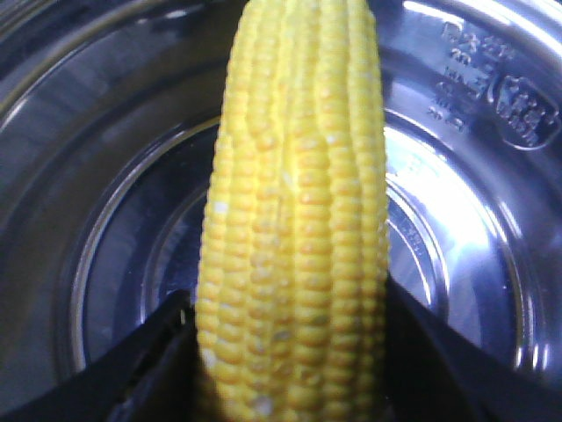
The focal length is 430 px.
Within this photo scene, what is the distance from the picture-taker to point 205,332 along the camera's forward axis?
0.091 meters

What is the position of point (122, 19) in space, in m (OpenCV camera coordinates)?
(-0.056, -0.065, 0.157)

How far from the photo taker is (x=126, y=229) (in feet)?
0.634

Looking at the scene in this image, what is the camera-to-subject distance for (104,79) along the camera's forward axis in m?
0.165

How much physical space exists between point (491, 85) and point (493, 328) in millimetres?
90

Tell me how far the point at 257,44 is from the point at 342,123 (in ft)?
0.095

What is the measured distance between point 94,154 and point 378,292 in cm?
13.3

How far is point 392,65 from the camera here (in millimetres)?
178

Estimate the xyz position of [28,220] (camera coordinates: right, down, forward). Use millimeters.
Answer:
(-90, 7, 157)

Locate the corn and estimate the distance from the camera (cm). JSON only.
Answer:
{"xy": [294, 202], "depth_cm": 9.1}

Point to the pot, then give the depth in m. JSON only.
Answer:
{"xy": [106, 176], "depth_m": 0.186}

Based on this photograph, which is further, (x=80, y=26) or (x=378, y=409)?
(x=80, y=26)

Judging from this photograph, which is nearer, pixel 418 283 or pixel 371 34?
pixel 371 34

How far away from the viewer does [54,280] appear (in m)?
0.171

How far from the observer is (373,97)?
106mm

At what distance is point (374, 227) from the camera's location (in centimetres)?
9.7

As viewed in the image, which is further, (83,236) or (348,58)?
(83,236)

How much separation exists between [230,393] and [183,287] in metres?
0.116

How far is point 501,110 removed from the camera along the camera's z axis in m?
0.158
